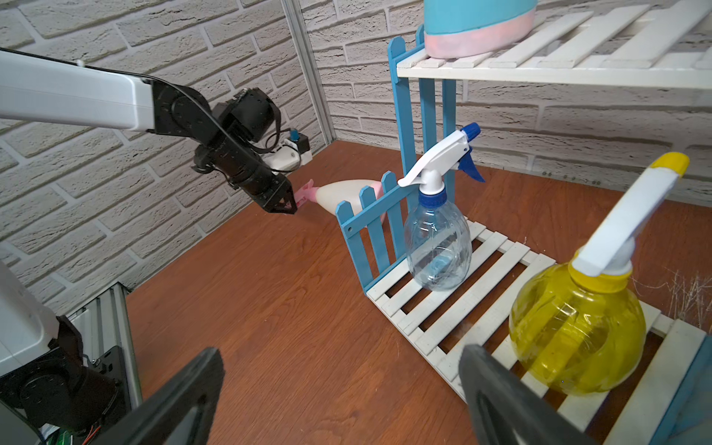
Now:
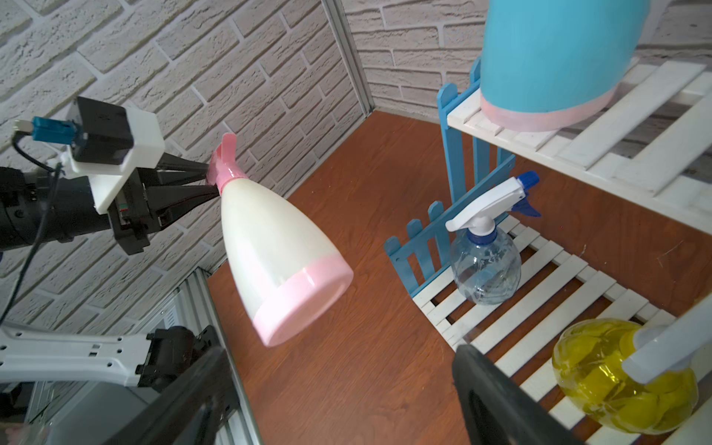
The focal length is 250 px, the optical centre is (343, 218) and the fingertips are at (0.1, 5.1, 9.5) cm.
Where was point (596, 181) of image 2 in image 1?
[525, 72]
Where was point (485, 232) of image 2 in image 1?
[436, 191]
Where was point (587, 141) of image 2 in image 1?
[513, 53]
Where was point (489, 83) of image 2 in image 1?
[430, 15]
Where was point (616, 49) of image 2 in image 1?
out of view
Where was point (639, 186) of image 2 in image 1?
[561, 61]
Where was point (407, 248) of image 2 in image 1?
[360, 219]
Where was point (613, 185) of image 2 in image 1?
[539, 70]
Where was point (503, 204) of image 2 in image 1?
[450, 156]
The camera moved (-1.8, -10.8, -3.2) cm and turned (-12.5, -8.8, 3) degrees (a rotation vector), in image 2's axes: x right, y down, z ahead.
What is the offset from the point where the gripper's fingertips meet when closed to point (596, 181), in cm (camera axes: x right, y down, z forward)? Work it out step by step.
Match in image 1: (525, 72)
Lens distortion: small
Without the rotation = (525, 72) rotated by (12.5, 8.8, -3) degrees = (627, -62)
Shift in y = -62 - 181 = -243 px
Pixels from centre = -62 - 218 = -280 px
Depth = (focal length * move down - pixels from centre * move ahead) / shift = (250 * (-10.8) - (-280) * (-3.2)) / (-243) = (-2700 - 896) / (-243) = -3596 / (-243) = 14.8 cm
Right of the camera: about 15.0 cm
Down from the camera: about -2.0 cm
Offset = (right, down, depth) - fingertips = (15.0, -2.0, 14.8) - (0.1, 5.1, 9.5) = (14.9, -7.1, 5.3) cm
Between the fingers? no
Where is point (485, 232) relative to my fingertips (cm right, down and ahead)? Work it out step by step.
Match in image 1: (436, 191)
Lens distortion: small
Without the rotation = (436, 191) rotated by (12.5, 8.8, -3) degrees = (486, 122)
Shift in y = 122 - 232 = -110 px
Pixels from centre = 122 - 218 = -96 px
Depth = (focal length * move down - pixels from centre * move ahead) / shift = (250 * (-10.8) - (-96) * (-3.2)) / (-110) = (-2700 - 307.2) / (-110) = -3007.2 / (-110) = 27.3 cm
Right of the camera: about 15.6 cm
Down from the camera: about 1.4 cm
Offset = (right, down, depth) - fingertips = (15.6, 1.4, 27.3) - (0.1, 5.1, 9.5) = (15.5, -3.7, 17.8) cm
Between the fingers? no
